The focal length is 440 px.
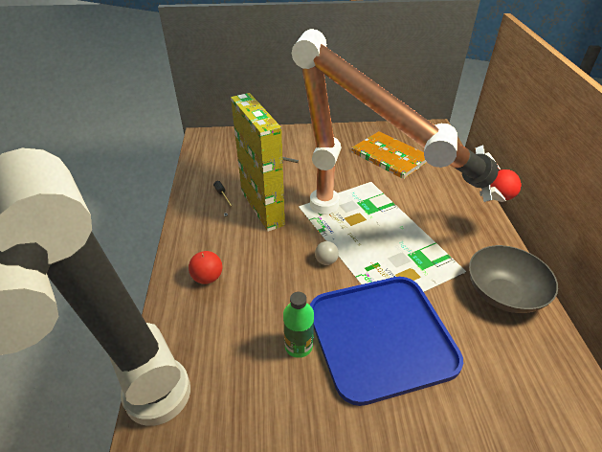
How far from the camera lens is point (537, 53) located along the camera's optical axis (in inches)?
47.45

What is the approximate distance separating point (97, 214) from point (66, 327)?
0.690 meters

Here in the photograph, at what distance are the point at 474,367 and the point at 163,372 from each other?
1.918ft

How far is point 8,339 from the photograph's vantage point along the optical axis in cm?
45.7

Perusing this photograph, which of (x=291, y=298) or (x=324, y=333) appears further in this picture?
(x=324, y=333)

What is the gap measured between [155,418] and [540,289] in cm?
83.4

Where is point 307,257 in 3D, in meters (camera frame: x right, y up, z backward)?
(0.016, -0.076, -1.088)

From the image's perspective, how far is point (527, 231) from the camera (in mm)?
1291

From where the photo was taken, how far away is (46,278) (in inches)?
19.05

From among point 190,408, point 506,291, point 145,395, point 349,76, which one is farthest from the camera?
point 506,291

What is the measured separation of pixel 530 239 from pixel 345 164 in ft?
1.903

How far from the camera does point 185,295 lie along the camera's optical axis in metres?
1.002

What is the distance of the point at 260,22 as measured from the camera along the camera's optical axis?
4.330 feet

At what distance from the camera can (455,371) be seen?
84.4 cm

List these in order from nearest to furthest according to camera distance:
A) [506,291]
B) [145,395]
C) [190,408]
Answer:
1. [145,395]
2. [190,408]
3. [506,291]

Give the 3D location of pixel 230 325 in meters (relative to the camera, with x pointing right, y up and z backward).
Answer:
(-0.151, -0.211, -0.943)

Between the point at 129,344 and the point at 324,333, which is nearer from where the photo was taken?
the point at 129,344

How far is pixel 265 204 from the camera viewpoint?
1.092 meters

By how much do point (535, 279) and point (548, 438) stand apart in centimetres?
35.5

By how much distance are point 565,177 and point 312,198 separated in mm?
639

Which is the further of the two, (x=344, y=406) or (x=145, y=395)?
(x=344, y=406)

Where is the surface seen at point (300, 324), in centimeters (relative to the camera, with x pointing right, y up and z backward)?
(-0.2, -18.0, -81.2)

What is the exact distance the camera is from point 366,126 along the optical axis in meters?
1.544
